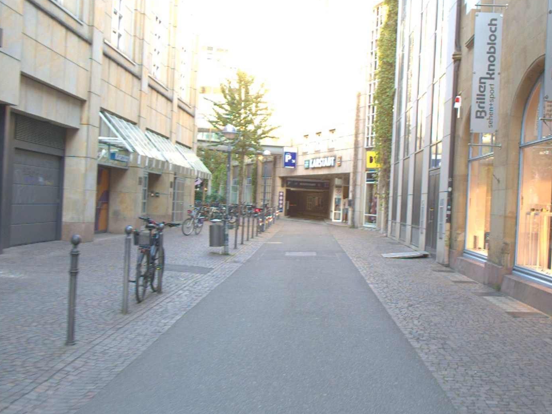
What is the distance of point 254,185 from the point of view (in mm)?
58740

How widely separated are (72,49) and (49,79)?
1.71 m

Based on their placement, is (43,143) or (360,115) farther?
(360,115)

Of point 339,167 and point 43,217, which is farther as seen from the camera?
point 339,167

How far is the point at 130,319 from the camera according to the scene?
8060 mm

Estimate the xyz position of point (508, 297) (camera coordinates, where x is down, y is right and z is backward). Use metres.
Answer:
(1.45, 3.91, -10.92)

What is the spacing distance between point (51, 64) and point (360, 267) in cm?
889

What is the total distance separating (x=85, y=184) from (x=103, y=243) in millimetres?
1861

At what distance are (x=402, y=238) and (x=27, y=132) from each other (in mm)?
14448

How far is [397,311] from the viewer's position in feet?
30.3

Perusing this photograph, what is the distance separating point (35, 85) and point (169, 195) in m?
13.9

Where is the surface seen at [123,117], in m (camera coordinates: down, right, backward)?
(-2.90, -5.17, -21.89)

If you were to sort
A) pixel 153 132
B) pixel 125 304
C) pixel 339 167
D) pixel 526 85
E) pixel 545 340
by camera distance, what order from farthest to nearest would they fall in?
pixel 339 167, pixel 153 132, pixel 526 85, pixel 125 304, pixel 545 340

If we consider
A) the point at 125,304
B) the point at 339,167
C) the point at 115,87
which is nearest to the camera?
the point at 125,304

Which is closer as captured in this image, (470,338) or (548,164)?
(470,338)

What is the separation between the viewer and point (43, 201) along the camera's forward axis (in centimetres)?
1730

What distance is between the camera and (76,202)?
18462mm

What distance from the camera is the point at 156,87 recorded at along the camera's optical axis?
1028 inches

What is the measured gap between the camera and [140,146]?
69.2 feet

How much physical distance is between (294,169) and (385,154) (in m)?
20.0

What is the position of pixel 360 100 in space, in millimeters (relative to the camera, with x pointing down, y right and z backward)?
(-6137, 5128, -39056)

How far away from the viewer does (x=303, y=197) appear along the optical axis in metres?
61.7

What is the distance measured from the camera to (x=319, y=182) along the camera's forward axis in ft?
175
